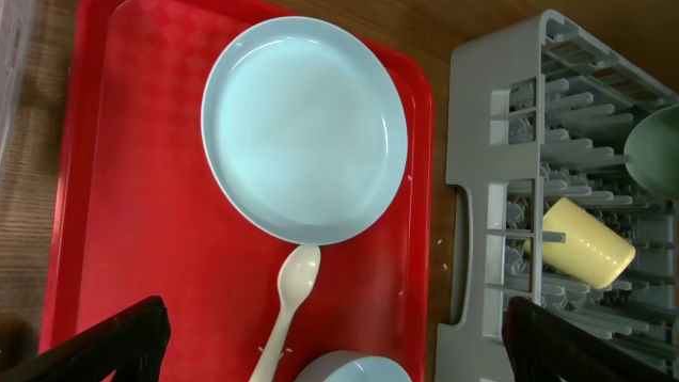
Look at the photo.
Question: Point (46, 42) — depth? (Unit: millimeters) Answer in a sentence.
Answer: Relative to the camera, point (46, 42) sits at a depth of 212 mm.

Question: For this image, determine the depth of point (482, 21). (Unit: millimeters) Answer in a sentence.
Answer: Point (482, 21) has a depth from the camera of 431 mm.

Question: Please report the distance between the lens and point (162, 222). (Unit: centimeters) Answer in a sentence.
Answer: Point (162, 222) has a depth from the camera of 23.9 cm.

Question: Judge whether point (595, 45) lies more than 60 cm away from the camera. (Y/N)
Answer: N

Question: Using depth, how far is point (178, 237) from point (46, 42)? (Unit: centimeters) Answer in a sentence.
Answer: The vector from point (178, 237) to point (46, 42) has a length of 14.5 cm.

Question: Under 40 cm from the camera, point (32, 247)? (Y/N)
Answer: Y

